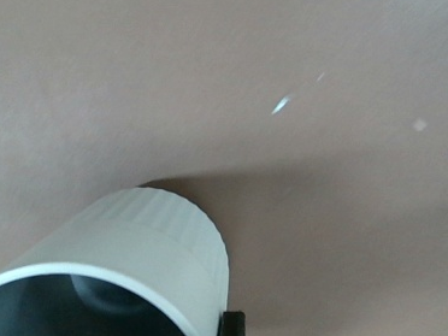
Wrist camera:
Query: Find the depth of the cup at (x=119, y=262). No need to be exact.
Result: approximately 13 centimeters
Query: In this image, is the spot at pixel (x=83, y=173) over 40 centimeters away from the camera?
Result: no
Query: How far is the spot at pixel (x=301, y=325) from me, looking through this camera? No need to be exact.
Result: approximately 22 centimeters
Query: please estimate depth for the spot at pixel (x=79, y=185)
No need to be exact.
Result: approximately 22 centimeters
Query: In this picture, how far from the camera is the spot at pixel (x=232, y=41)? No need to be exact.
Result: approximately 20 centimeters
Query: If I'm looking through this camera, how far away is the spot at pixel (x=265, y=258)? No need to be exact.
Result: approximately 22 centimeters
